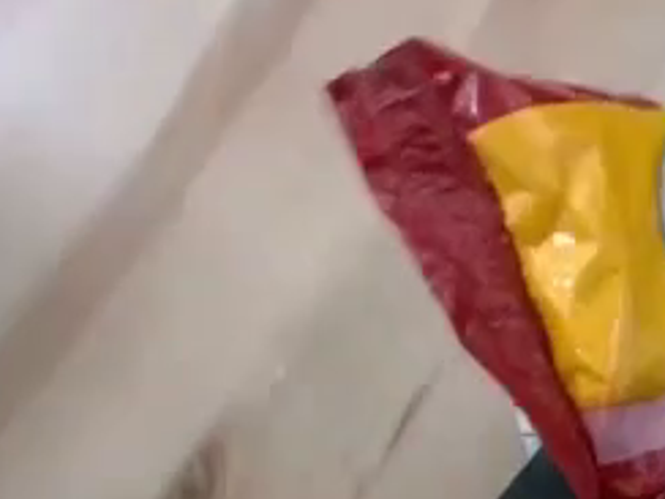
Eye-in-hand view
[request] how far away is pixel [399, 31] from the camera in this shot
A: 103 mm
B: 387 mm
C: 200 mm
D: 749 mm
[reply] C: 200 mm
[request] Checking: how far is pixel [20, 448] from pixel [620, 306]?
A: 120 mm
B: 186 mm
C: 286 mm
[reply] A: 120 mm
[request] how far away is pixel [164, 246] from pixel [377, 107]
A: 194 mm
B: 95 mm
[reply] B: 95 mm
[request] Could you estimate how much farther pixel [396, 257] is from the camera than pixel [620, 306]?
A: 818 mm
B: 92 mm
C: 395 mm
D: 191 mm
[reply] B: 92 mm
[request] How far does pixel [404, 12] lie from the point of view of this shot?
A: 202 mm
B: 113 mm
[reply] A: 202 mm
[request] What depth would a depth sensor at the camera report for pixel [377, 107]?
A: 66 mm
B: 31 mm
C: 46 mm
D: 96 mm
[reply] D: 96 mm
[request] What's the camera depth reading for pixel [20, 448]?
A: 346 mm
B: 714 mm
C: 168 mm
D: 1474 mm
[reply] C: 168 mm
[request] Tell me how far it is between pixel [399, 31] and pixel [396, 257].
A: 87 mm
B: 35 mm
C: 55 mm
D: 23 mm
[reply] C: 55 mm
